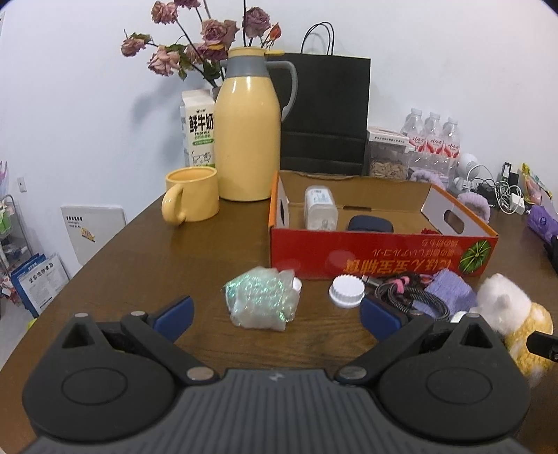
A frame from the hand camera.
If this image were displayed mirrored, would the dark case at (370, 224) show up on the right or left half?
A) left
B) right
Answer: A
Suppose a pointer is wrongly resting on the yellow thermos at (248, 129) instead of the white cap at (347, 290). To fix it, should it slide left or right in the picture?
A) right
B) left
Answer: A
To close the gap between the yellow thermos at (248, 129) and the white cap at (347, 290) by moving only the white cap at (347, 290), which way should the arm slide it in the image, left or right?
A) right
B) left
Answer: B
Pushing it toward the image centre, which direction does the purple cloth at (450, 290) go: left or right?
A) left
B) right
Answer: A
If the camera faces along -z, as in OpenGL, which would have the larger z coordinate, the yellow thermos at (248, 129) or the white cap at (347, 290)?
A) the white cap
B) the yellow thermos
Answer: A
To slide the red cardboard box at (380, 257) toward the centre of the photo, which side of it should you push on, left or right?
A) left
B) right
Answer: B
